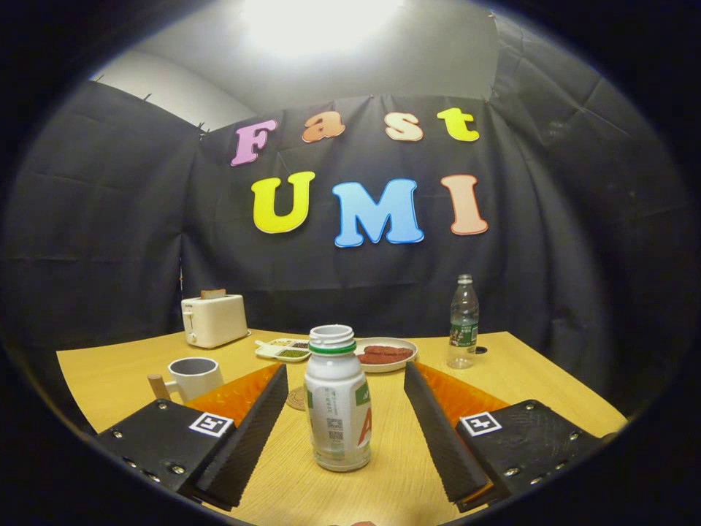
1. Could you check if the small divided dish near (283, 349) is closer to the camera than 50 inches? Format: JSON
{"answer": true}
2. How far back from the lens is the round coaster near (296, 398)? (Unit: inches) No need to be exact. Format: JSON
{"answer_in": 14}
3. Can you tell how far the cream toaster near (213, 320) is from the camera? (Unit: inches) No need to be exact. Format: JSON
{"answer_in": 25}
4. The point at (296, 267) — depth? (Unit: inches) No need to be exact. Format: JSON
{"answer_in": 37}
